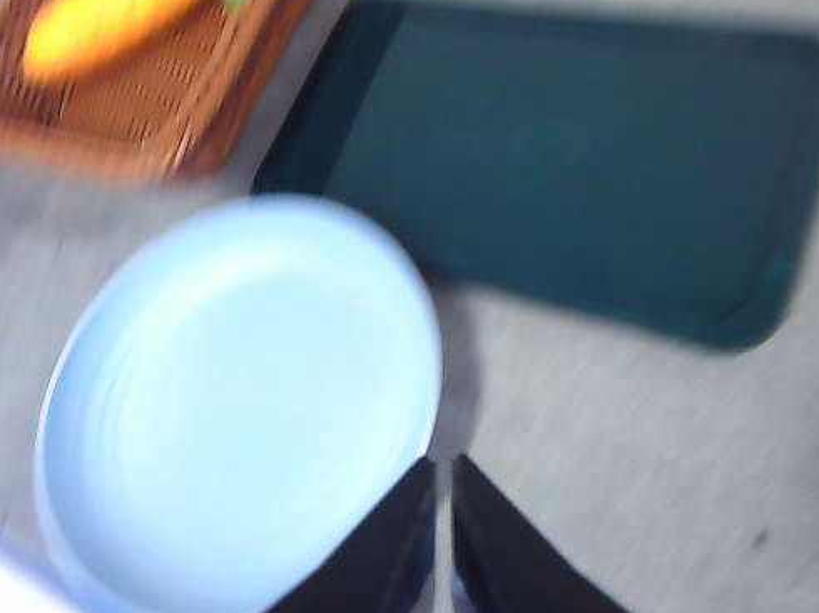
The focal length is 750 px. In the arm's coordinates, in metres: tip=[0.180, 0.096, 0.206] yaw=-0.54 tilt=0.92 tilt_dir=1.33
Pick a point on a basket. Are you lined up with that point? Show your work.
Basket: pixel (144, 39)
Going straight down, the gripper lands at: (616, 604)
Gap right in the image ~ -0.259 m
Gap up in the image ~ 0.338 m
Image right, in the arm's axes = (cos(yaw), sin(yaw)) = (cos(-0.54), sin(-0.54)) = (0.858, -0.514)
Image up, in the arm's axes = (-sin(yaw), cos(yaw)) = (0.514, 0.858)
Move = gap right * image right + gap up * image up = -0.259 * (0.858, -0.514) + 0.338 * (0.514, 0.858) = (-0.048, 0.423) m
Goal = tip + move = (0.180, 0.096) + (-0.048, 0.423) = (0.132, 0.519) m
Distance to move = sqrt((-0.048)**2 + 0.423**2) = 0.426 m
Lined up (within 0.02 m)? 0.426 >= 0.02, so no
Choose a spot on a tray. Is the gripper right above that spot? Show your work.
Tray: pixel (560, 167)
Going straight down, the gripper lands at: (616, 604)
Gap right in the image ~ -0.005 m
Gap up in the image ~ 0.188 m
Image right, in the arm's axes = (cos(yaw), sin(yaw)) = (cos(-0.54), sin(-0.54)) = (0.858, -0.514)
Image up, in the arm's axes = (-sin(yaw), cos(yaw)) = (0.514, 0.858)
Move = gap right * image right + gap up * image up = -0.005 * (0.858, -0.514) + 0.188 * (0.514, 0.858) = (0.092, 0.164) m
Goal = tip + move = (0.180, 0.096) + (0.092, 0.164) = (0.272, 0.260) m
Distance to move = sqrt(0.092**2 + 0.164**2) = 0.188 m
Lined up (within 0.02 m)? 0.188 >= 0.02, so no
